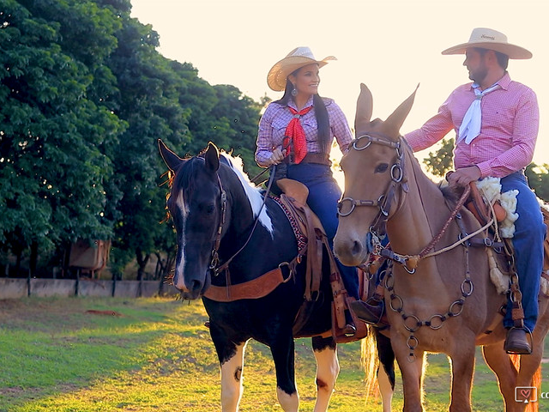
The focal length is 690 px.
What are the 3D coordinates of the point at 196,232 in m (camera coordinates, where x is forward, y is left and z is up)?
(4.63, 0.52, -0.17)

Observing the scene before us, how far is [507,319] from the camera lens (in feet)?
15.4

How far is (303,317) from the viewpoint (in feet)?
18.1

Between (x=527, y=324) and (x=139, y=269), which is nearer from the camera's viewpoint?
(x=527, y=324)

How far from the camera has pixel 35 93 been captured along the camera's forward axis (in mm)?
20211

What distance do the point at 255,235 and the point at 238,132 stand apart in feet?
100

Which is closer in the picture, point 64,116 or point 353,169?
point 353,169

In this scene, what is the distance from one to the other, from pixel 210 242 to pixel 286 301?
0.89 meters

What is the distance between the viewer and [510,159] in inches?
193

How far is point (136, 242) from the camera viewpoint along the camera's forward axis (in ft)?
97.9

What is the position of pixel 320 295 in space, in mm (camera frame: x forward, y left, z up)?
(5693, -377, -736)

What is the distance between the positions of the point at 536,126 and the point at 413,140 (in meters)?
0.98

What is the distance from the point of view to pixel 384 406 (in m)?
6.48

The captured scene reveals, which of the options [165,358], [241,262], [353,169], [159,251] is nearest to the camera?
[353,169]

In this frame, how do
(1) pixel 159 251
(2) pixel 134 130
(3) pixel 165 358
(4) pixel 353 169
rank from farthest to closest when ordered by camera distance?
(1) pixel 159 251 > (2) pixel 134 130 > (3) pixel 165 358 > (4) pixel 353 169

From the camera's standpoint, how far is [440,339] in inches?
170

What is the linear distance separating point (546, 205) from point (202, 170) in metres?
2.98

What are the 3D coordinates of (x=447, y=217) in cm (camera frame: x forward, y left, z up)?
(465, -116, -8)

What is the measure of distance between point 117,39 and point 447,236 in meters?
22.3

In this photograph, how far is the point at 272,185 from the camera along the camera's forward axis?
6199 mm

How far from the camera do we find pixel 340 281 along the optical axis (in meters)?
5.64

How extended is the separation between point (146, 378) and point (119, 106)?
15.9 m

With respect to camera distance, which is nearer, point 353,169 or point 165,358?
point 353,169
